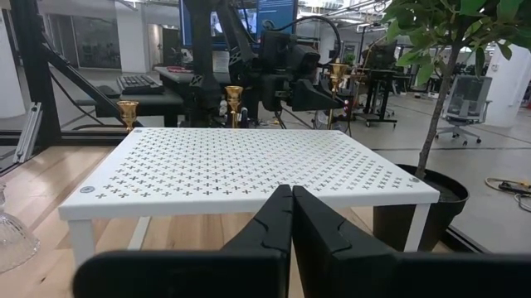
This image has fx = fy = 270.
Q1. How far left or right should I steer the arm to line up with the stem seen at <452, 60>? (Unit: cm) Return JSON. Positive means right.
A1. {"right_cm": 21.9}

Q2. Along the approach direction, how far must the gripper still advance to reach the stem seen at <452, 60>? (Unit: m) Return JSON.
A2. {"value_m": 0.250}

